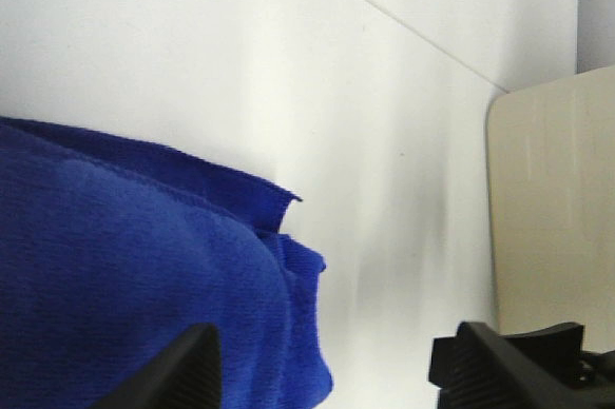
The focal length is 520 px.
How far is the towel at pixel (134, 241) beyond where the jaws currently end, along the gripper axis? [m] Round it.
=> 0.03 m
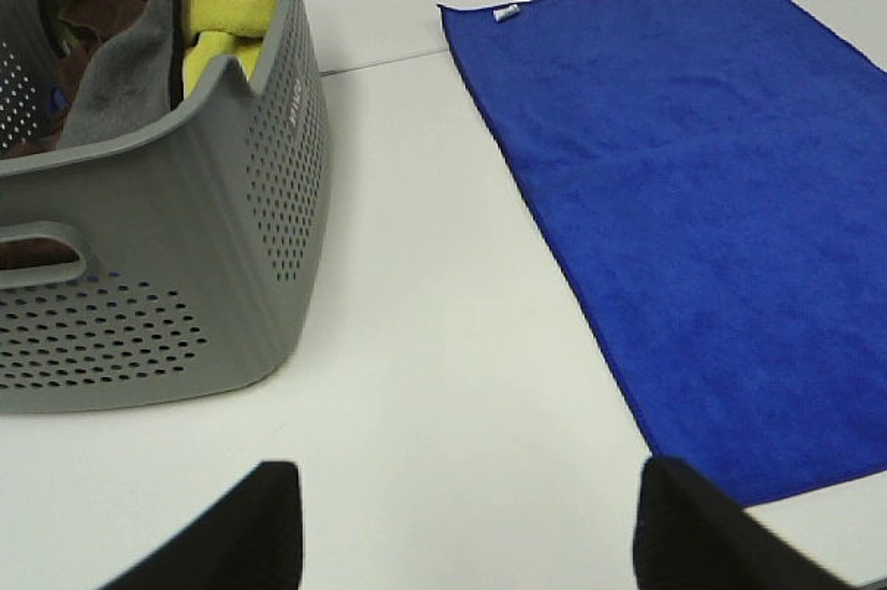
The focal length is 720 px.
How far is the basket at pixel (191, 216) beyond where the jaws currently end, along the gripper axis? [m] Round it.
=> 0.24 m
